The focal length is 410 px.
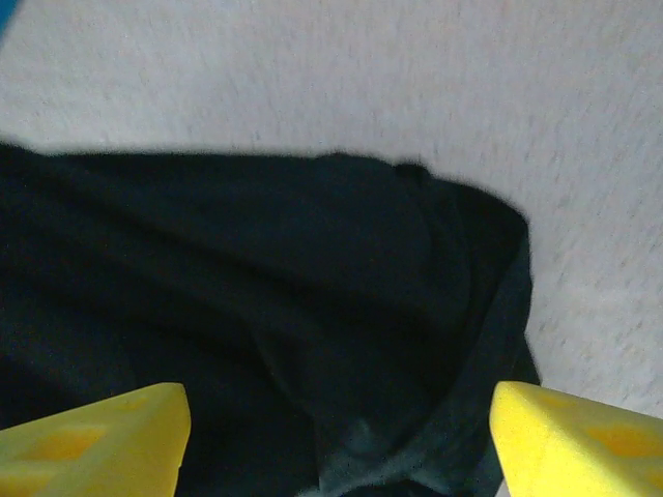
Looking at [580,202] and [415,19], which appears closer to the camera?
[580,202]

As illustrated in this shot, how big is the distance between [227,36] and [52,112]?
23.5 cm

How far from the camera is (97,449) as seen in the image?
6.4 cm

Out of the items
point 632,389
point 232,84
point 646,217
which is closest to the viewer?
point 632,389

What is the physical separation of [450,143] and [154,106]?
317mm

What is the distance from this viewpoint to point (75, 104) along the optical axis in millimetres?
474

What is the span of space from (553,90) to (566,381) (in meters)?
0.229

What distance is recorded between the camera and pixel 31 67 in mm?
512

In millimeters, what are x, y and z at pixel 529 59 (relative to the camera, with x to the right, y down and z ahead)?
(167, -164, 342)

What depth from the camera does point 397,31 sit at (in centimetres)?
38.4

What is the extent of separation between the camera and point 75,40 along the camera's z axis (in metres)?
0.504

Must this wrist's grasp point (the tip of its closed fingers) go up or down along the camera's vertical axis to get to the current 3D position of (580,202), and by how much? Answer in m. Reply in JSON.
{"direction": "up", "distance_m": 0.072}

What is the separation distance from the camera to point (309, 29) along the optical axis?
0.412 metres

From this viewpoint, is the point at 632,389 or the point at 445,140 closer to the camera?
the point at 632,389

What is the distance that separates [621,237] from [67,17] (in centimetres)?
66.6

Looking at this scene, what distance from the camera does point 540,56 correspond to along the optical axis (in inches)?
13.39

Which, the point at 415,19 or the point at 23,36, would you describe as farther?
the point at 23,36

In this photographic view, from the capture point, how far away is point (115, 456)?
6.5 centimetres

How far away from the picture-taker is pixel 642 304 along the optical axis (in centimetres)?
27.5

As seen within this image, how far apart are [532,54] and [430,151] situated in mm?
121

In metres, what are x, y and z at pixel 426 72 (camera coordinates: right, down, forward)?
(0.084, -0.162, 0.364)

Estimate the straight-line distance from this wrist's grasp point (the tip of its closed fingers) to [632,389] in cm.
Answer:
26.6

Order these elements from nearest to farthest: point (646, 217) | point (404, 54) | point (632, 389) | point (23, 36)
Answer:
point (632, 389) < point (646, 217) < point (404, 54) < point (23, 36)

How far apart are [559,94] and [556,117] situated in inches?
0.83

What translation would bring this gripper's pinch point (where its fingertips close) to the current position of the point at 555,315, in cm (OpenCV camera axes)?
(15.7, 1.0, 19.4)

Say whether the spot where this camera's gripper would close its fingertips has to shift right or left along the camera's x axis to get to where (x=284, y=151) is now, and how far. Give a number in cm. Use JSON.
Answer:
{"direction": "left", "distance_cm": 4.7}

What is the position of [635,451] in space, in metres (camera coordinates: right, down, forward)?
(0.051, 0.033, 0.067)
